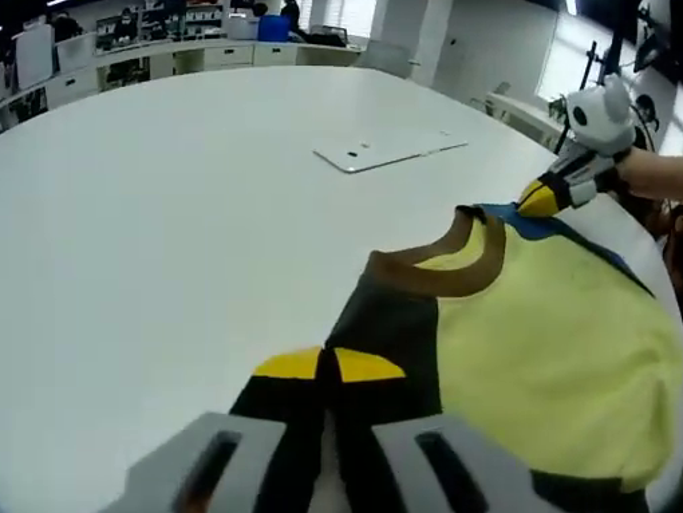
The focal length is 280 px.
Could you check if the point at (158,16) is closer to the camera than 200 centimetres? no
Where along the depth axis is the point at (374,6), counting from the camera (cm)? 372.2 centimetres
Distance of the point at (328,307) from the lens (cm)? 15.0 centimetres
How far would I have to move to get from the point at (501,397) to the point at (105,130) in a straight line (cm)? 49.7 centimetres
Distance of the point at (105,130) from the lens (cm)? 25.8 centimetres
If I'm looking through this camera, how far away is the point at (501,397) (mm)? 116 millimetres
